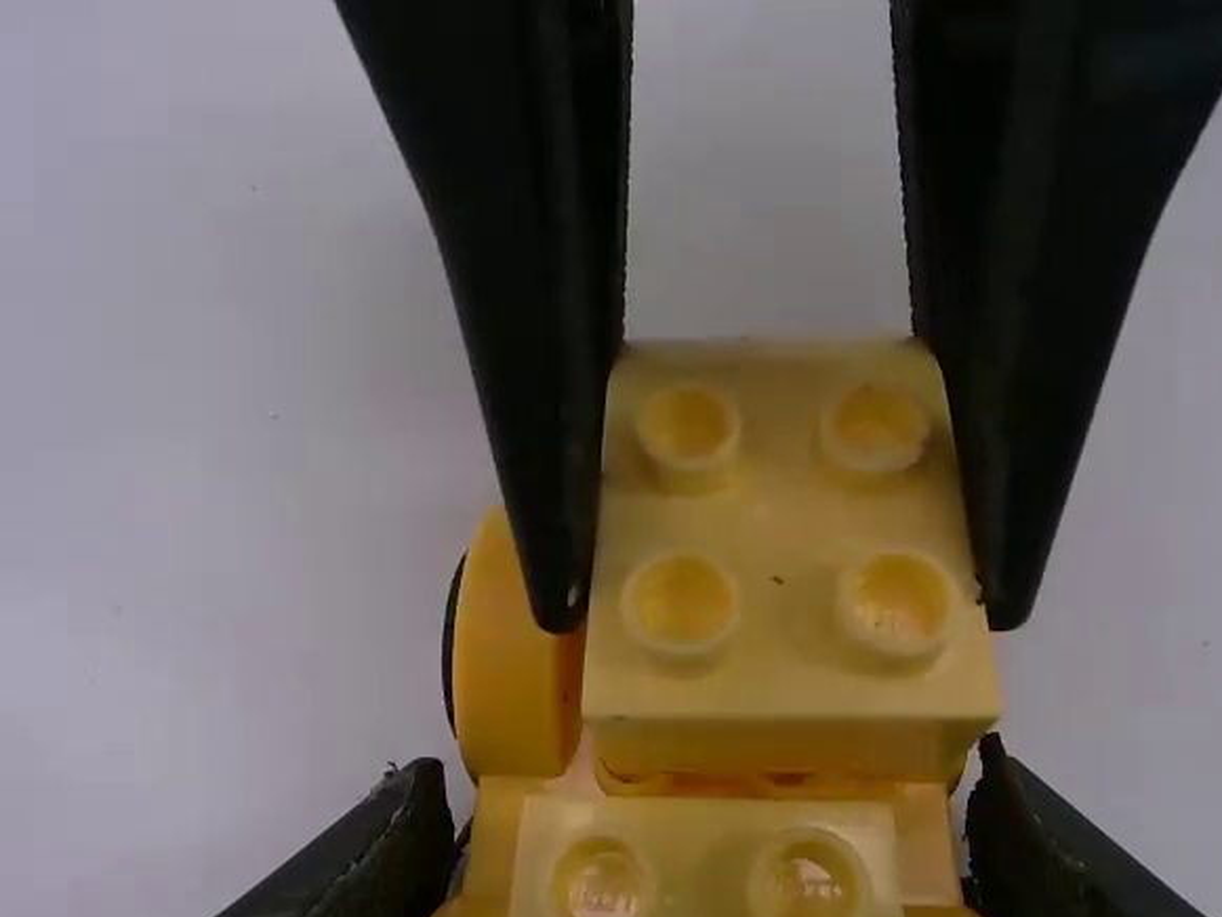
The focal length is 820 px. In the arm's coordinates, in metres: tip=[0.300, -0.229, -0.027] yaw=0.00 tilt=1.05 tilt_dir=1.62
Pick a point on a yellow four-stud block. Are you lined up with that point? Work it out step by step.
Yellow four-stud block: pixel (785, 547)
Where the gripper would land if lowered vertically: (695, 810)
Error right in the picture ≈ 0.011 m
Error up in the picture ≈ 0.012 m
Picture right, in the arm's axes = (cos(yaw), sin(yaw)) = (cos(0.00), sin(0.00)) = (1.000, 0.000)
Picture up, in the arm's axes = (-sin(yaw), cos(yaw)) = (0.000, 1.000)
Move = error right × picture right + error up × picture up = 0.011 × (1.000, 0.000) + 0.012 × (0.000, 1.000) = (0.011, 0.012) m
New position = tip + move = (0.300, -0.229) + (0.011, 0.012) = (0.311, -0.217) m
Length of the move = √(0.011² + 0.012²) = 0.016 m
Lined up (within 0.02 m)? 0.016 < 0.02, so yes
